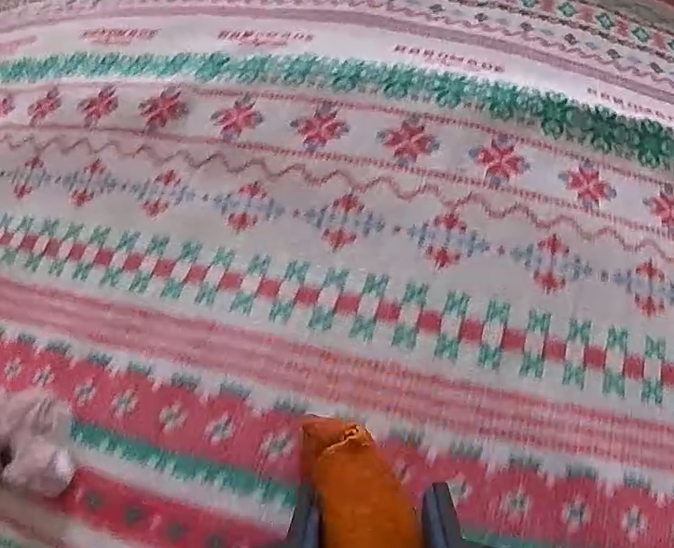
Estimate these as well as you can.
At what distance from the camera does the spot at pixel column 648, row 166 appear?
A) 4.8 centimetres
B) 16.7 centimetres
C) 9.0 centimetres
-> B)
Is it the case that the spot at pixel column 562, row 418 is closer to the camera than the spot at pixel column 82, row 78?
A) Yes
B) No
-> A)
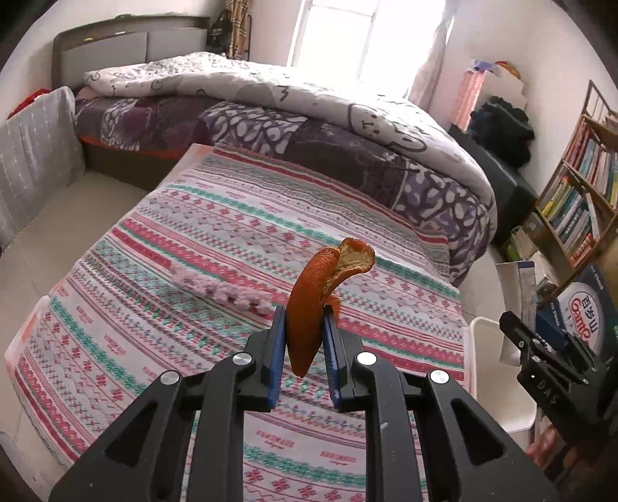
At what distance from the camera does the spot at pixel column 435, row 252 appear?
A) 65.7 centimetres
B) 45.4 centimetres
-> B)
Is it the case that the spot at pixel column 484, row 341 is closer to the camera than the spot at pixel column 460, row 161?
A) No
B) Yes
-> B)
